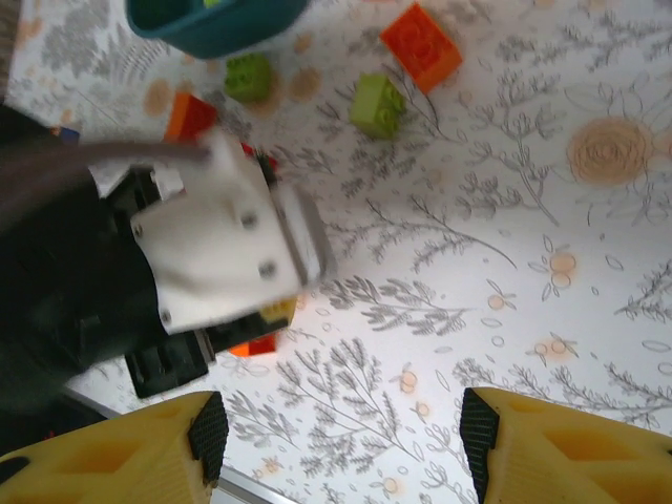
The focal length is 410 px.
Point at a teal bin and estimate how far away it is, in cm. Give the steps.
Pixel: (217, 30)
Edges: (132, 29), (284, 29)
Size in the image = 284 - 132 = 152 px
Actual size ≈ 12.7 cm
Depth = focal length * actual size / size in the image = 410 * 12.7 / 152 = 34.3 cm
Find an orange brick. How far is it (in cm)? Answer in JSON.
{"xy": [427, 55], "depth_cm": 25.8}
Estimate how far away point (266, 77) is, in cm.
34.5
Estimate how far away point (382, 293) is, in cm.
27.9
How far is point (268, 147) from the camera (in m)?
0.342
